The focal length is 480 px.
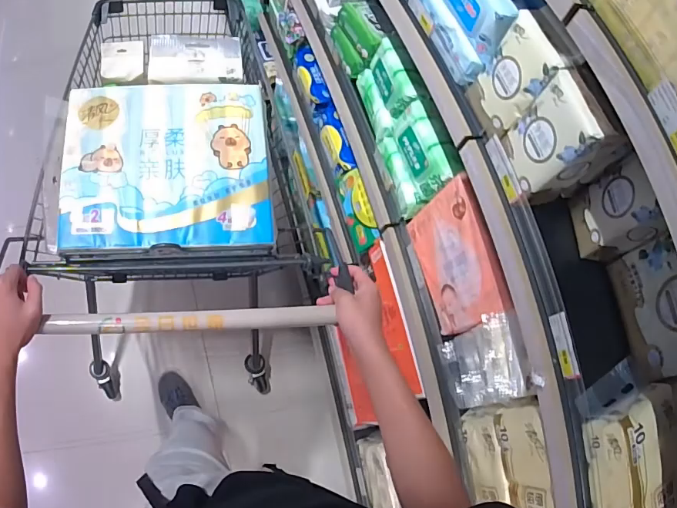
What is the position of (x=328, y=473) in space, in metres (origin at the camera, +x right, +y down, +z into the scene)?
(-0.005, 0.654, 1.319)

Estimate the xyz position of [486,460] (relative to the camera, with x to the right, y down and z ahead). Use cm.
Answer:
(28.9, 37.0, 78.9)

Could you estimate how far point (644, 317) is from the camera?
2.102ft

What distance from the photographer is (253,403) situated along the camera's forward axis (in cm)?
142.6

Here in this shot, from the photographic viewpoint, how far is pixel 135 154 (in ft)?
2.37

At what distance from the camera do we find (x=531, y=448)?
2.197ft

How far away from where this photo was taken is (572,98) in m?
0.53

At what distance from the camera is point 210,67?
0.94 metres

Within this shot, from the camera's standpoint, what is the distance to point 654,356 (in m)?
0.61

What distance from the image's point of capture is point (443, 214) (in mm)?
887

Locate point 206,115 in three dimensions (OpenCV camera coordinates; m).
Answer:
(-0.224, -0.243, 0.780)

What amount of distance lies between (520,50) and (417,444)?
1.700 ft

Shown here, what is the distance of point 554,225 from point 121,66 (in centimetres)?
94.0

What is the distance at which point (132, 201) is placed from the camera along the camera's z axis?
70.5cm

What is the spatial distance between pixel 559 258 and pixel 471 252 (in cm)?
17.3

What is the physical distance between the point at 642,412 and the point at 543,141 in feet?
1.30
